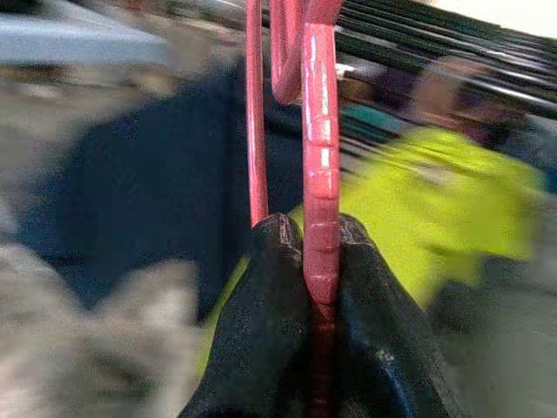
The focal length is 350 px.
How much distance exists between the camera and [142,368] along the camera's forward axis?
0.901 metres

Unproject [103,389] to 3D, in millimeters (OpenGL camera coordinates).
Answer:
(-424, -446, -852)

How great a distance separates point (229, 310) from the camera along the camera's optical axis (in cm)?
6.5

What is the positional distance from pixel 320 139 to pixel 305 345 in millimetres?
37

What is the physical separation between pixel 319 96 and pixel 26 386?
3.440 ft

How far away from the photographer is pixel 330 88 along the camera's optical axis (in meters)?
0.067

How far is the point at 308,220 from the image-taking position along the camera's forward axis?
0.218 ft

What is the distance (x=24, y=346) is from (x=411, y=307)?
109.6 centimetres

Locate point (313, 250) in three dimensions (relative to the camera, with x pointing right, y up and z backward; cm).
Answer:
(0.7, -0.8, -6.5)

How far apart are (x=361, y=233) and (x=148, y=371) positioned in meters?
0.989

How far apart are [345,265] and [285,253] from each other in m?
0.012

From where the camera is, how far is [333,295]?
0.065 metres

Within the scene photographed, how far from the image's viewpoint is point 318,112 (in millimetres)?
66

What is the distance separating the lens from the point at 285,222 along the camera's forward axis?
8.2cm

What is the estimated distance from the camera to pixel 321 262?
0.065m

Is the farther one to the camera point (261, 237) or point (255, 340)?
point (261, 237)

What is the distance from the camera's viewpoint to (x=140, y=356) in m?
0.920

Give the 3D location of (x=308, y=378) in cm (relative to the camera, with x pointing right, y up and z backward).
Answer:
(0.5, -3.0, -6.2)
